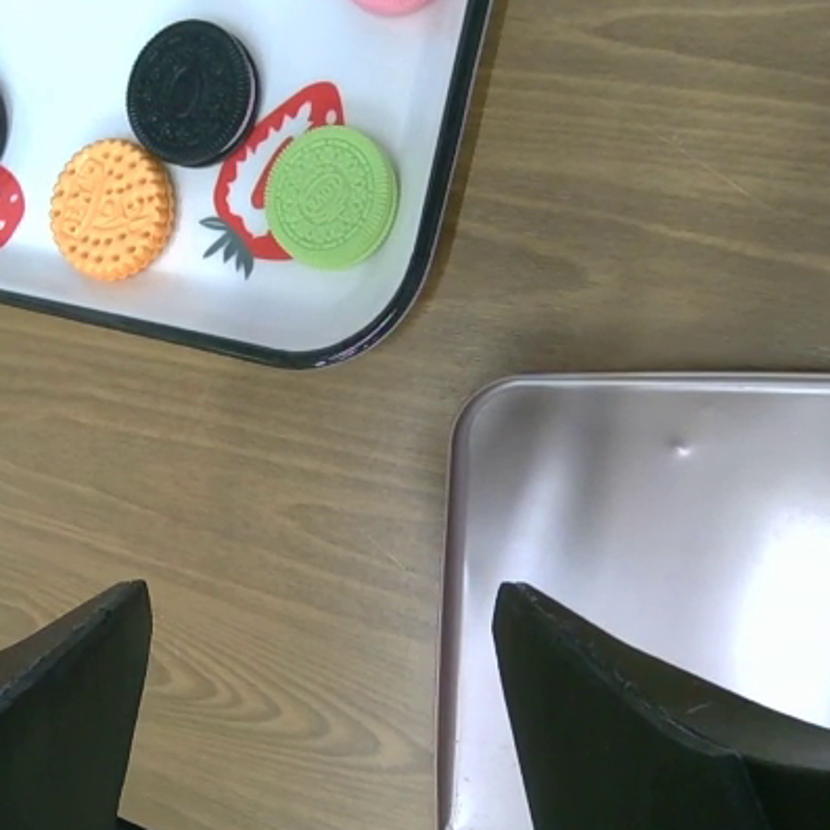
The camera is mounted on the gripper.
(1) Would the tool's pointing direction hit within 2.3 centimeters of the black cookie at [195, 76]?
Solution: nope
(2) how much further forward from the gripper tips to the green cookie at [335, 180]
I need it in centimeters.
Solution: Approximately 15.8 centimeters.
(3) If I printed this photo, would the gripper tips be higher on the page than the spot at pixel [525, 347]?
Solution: Nope.
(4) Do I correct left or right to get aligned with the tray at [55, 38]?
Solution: Should be left.
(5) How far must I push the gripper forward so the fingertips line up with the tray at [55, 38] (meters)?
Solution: The tray at [55, 38]: 0.237 meters.
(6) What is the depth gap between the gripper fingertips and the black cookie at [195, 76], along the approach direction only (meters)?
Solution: Approx. 0.196 meters.
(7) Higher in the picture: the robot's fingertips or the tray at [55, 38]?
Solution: The tray at [55, 38] is higher in the picture.
